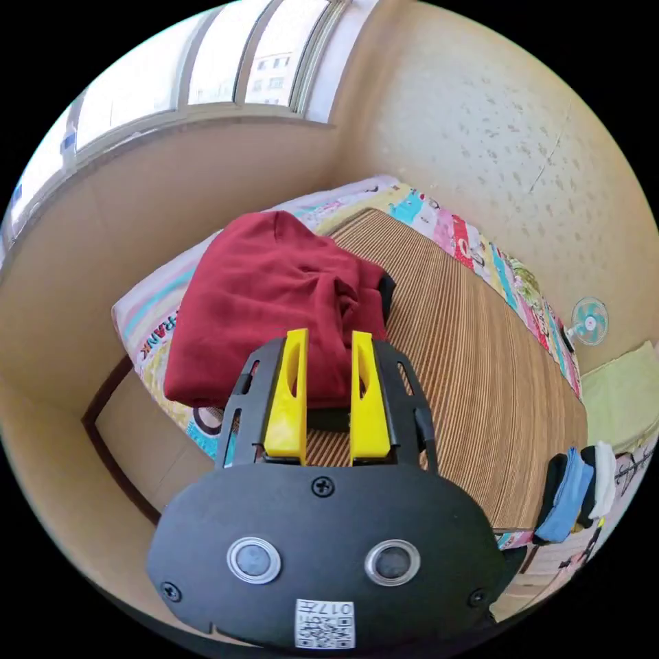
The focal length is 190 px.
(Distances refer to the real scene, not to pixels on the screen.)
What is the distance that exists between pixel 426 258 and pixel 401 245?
101 millimetres

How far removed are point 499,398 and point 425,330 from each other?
26.9 centimetres

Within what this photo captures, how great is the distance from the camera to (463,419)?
1.022 feet

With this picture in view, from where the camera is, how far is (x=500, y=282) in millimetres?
740

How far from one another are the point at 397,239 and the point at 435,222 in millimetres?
498

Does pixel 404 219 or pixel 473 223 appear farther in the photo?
pixel 473 223

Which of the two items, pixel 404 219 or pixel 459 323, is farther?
pixel 404 219

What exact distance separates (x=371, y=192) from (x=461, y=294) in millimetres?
689

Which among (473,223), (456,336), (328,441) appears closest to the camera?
(328,441)

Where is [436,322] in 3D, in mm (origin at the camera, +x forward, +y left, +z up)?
(433, -253, 32)

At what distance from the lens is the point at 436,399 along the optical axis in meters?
0.32

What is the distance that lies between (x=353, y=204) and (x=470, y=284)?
1.800 feet

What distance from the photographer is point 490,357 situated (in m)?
0.42

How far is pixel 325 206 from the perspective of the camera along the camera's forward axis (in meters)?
0.60

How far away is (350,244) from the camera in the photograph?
506 mm

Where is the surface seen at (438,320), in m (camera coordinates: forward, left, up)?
(0.438, -0.262, 0.036)

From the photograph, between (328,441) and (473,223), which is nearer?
(328,441)

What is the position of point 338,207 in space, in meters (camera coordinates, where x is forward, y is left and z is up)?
(0.617, -0.016, 0.467)

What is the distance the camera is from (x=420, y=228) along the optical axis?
731mm

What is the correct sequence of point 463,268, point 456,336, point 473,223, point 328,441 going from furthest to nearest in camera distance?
point 473,223, point 463,268, point 456,336, point 328,441

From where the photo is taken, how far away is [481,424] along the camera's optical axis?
0.31 m

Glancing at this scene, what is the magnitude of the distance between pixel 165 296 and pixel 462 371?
65.4 cm

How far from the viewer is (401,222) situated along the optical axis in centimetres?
69.5
